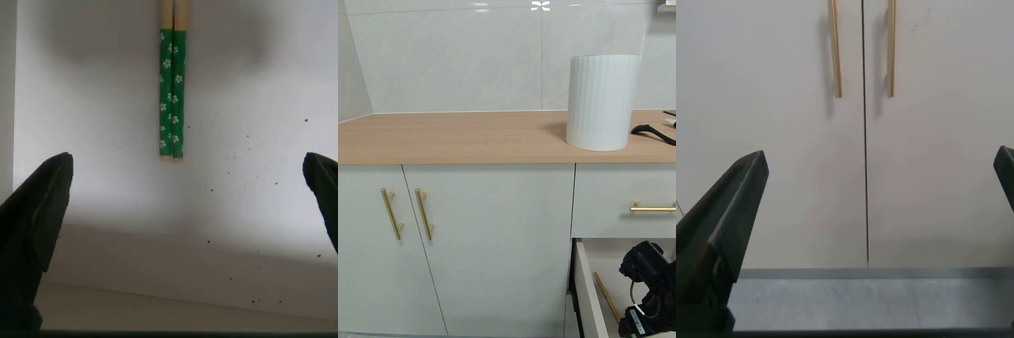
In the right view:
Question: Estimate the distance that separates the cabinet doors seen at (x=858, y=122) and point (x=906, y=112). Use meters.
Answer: About 0.078 m

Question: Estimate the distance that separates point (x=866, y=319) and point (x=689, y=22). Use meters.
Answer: About 0.689 m

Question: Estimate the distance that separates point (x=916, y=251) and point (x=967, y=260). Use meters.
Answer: About 0.123 m

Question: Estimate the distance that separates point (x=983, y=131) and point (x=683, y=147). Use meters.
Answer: About 0.511 m

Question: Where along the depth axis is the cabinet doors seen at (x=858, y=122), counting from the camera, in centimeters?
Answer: About 49.7 cm

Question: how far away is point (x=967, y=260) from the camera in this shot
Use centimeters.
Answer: About 68.1 cm

